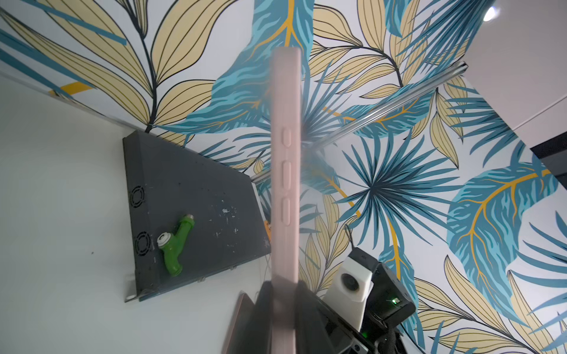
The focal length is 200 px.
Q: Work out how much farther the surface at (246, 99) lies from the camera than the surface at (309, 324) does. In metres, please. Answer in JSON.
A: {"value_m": 0.457}
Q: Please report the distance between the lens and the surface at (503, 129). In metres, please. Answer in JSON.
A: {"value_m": 0.669}
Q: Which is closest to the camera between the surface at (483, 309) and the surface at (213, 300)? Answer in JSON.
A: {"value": "surface at (213, 300)"}
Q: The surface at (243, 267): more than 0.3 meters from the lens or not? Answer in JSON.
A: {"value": true}
